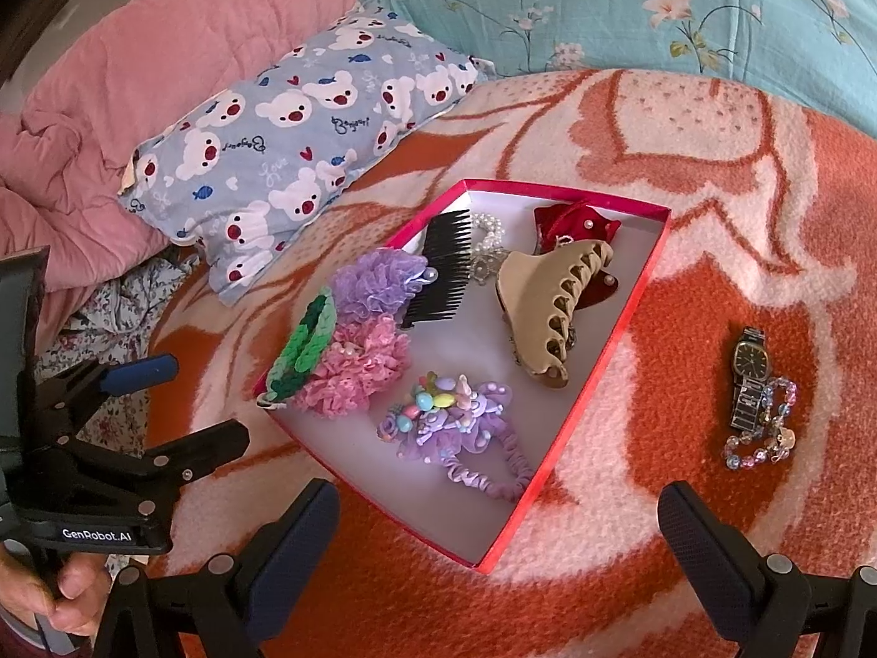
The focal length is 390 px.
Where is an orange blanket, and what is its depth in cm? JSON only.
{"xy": [809, 234], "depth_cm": 24.9}
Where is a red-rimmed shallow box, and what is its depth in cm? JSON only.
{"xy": [465, 525], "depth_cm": 18.5}
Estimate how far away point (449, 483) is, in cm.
20.1
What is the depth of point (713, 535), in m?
0.07
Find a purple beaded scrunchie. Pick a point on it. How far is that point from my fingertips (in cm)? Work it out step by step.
Where the fingertips would meet: pixel (499, 477), depth ≈ 12.9 cm
Purple beaded scrunchie: pixel (448, 417), depth ≈ 19.4 cm
Forward = object depth - fingertip depth = 19.4 - 12.9 = 6.5 cm
Right of the fingertips ≈ -2.5 cm
Down from the fingertips ≈ -1.3 cm
Distance = sqrt(forward^2 + right^2 + down^2) = sqrt(6.5^2 + (-2.5)^2 + (-1.3)^2) = 7.1 cm
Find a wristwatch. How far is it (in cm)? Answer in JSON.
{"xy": [750, 361], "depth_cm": 21.2}
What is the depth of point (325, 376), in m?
0.24
